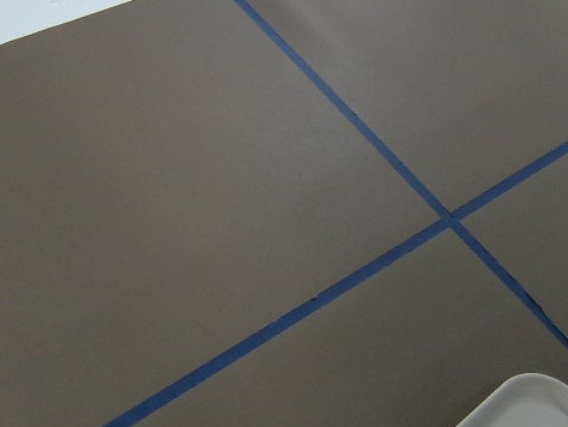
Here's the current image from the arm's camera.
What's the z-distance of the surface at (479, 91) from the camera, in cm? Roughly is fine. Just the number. 54
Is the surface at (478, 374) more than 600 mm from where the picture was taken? no
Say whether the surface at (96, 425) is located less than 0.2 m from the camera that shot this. no
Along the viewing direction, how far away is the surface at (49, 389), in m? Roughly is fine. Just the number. 0.37
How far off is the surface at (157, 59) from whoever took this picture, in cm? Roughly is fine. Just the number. 55
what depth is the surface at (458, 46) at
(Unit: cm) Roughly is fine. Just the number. 57
